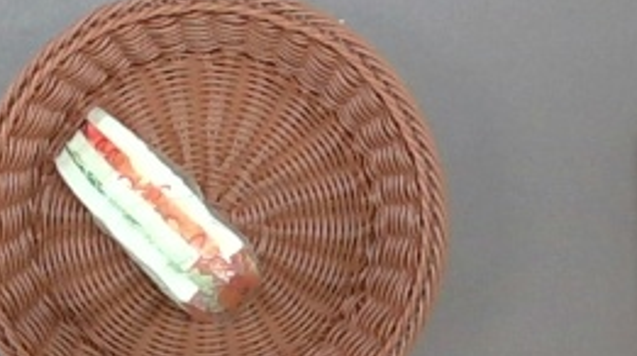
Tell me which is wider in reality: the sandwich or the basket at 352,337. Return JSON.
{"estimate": "basket"}

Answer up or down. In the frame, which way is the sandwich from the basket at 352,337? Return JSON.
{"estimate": "up"}

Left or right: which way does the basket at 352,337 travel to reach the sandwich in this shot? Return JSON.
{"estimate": "left"}

